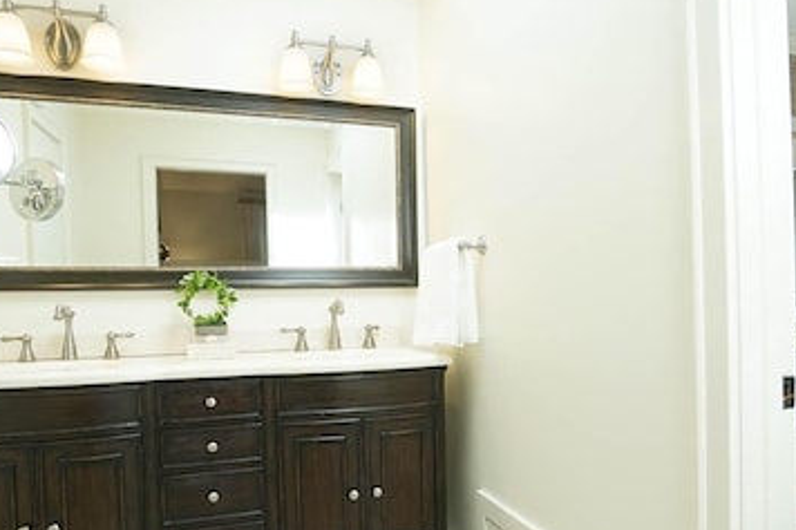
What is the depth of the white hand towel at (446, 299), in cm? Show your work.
Endpoints: (454, 238), (445, 347)
Real size ≈ 36.1 cm
Size in the image = √((454 − 445)² + (347 − 238)²) = 109 px
Focal length ≈ 590 px
Distance from the camera = focal length × real size ÷ size in the image = 590 × 36.1 ÷ 109 = 195.4 cm
